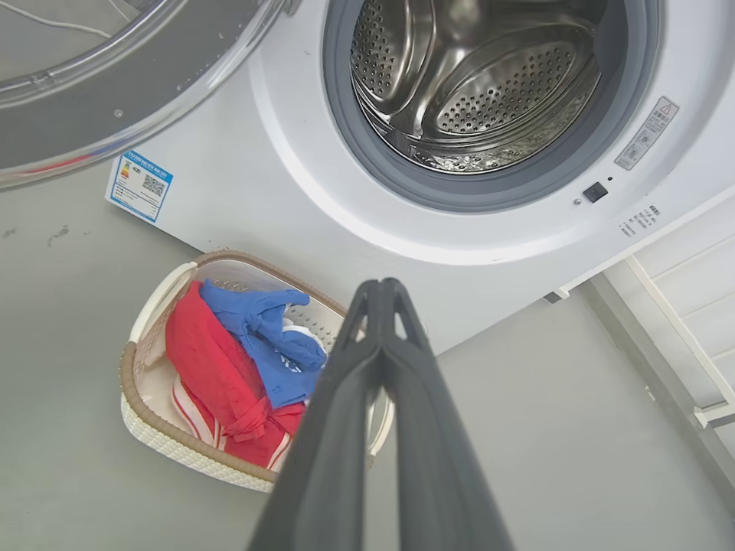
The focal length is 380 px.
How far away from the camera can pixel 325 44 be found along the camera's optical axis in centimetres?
39.0

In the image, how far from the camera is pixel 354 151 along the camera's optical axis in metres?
0.468

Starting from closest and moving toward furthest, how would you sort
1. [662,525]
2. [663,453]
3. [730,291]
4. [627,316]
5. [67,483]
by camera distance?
[67,483] < [662,525] < [663,453] < [730,291] < [627,316]

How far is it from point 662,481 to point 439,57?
4.753 ft

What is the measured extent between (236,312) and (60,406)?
0.226m

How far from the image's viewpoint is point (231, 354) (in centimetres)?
44.2

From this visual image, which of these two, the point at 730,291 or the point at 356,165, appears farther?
the point at 730,291

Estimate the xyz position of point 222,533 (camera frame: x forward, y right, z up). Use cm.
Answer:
(46.6, -17.5, -31.2)

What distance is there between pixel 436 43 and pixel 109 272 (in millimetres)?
672

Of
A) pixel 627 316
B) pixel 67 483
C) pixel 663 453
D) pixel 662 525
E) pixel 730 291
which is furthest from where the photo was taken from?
pixel 627 316

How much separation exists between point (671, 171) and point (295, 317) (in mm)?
526

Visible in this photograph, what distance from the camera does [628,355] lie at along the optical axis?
1545 mm

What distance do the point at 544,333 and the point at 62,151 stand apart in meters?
1.275

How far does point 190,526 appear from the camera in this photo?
0.453m

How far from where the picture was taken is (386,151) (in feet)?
1.563

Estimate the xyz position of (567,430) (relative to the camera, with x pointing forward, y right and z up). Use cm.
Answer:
(100.0, 55.0, -43.0)

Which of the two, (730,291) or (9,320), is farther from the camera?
(730,291)

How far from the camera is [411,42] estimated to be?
0.695 m

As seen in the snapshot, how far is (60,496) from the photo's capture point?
40.3 centimetres

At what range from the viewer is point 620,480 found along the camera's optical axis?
1.017 metres

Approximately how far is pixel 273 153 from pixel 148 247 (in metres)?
0.283

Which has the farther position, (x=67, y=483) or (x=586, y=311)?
(x=586, y=311)

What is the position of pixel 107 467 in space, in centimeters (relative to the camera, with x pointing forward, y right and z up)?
(43.7, -29.2, -21.5)
